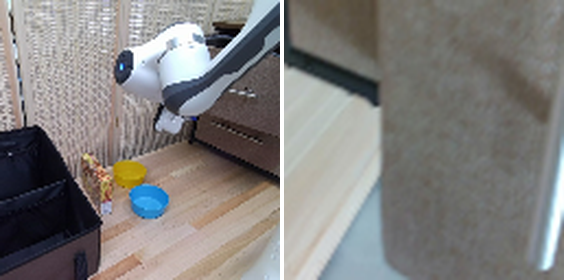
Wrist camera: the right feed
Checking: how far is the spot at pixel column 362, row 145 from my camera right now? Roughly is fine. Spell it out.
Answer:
seventy-four centimetres
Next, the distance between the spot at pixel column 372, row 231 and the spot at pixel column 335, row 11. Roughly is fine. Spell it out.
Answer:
forty-two centimetres
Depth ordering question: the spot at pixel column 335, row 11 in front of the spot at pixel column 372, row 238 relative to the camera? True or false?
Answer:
true
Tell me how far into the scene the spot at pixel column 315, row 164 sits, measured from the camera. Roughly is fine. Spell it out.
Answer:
sixty-one centimetres
